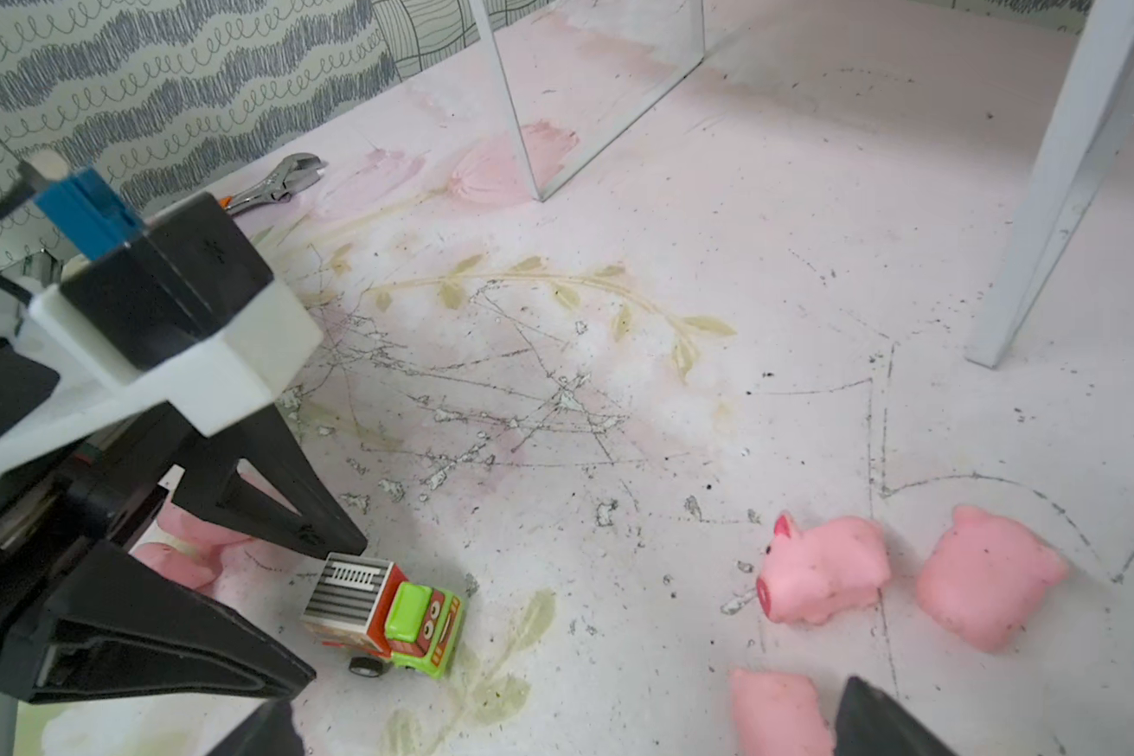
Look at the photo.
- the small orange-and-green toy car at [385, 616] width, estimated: 57 millimeters
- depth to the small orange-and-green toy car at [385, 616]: 216 millimeters
